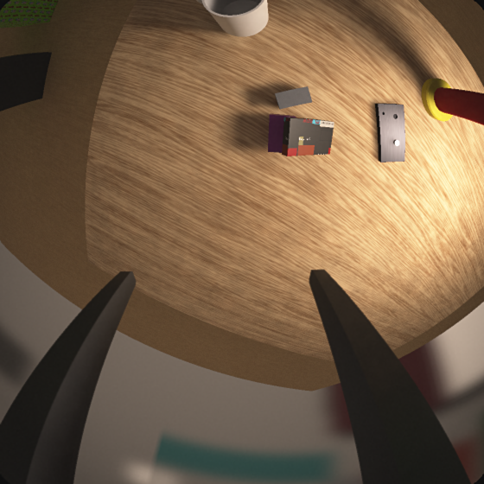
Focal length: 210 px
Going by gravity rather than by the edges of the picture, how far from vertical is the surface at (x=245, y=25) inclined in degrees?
0
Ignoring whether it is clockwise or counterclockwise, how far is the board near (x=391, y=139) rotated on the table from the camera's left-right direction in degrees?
75
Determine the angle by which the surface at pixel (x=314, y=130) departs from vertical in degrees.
56
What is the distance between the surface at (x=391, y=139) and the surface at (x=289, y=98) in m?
0.208
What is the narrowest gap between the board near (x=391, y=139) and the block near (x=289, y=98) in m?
0.128
